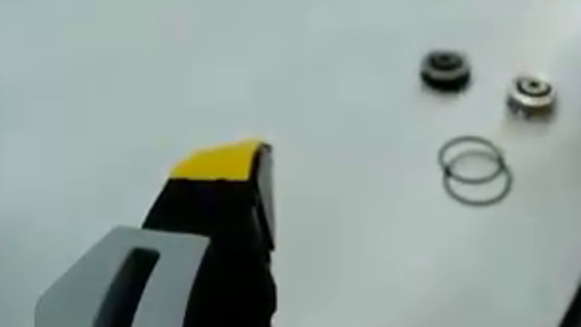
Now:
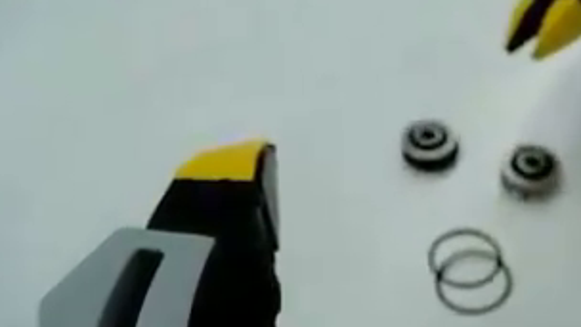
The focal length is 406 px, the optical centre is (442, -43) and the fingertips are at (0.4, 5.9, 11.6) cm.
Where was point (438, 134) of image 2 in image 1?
[453, 59]
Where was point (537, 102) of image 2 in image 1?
[540, 43]
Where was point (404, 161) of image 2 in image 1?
[421, 81]
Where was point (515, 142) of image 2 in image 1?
[519, 71]
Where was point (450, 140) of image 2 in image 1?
[463, 66]
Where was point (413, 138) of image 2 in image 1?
[432, 60]
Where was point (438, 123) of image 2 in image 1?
[453, 53]
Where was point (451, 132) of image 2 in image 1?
[465, 61]
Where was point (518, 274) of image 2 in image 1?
[518, 177]
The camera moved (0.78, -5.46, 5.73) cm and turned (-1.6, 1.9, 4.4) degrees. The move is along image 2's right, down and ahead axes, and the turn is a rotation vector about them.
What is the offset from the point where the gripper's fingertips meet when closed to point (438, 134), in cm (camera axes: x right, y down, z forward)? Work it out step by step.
Match in image 1: (453, 59)
Lens distortion: too large to triangulate
Depth ≈ 28.2 cm
Right of the camera ≈ -0.3 cm
Down from the camera ≈ 13.2 cm
Offset = (right, down, depth) - fingertips = (-0.3, 13.2, 28.2) - (0.4, 5.9, 11.6) = (-0.7, 7.3, 16.6) cm
Between the fingers? no
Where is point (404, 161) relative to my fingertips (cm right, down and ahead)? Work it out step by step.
Match in image 1: (421, 81)
Lens distortion: too large to triangulate
Depth ≈ 28.0 cm
Right of the camera ≈ -2.9 cm
Down from the camera ≈ 15.5 cm
Offset = (right, down, depth) - fingertips = (-2.9, 15.5, 28.0) - (0.4, 5.9, 11.6) = (-3.3, 9.6, 16.4) cm
Between the fingers? no
